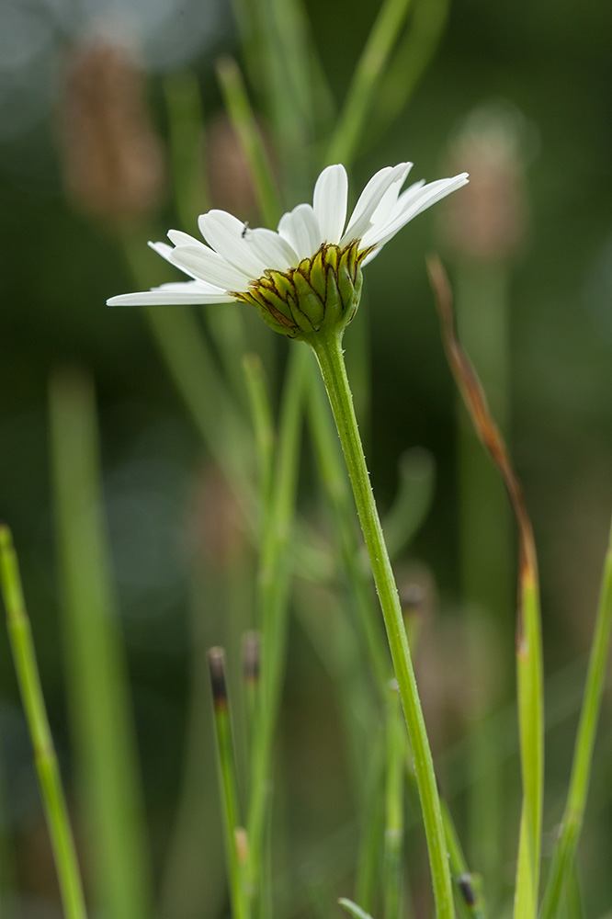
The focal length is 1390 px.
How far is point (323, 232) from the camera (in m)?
0.17
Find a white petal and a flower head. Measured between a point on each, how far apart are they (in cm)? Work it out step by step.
White petal: pixel (173, 296), depth ≈ 16.2 cm
Flower head: pixel (295, 254), depth ≈ 16.9 cm
Offset across the image ≈ 1.5 cm
Depth offset = 16.9 - 16.2 = 0.7 cm
Total distance = √(offset across the image² + depth offset²) = √(1.5² + 0.7²) = 1.7 cm
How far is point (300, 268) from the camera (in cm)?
17.0
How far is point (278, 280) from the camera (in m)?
0.17
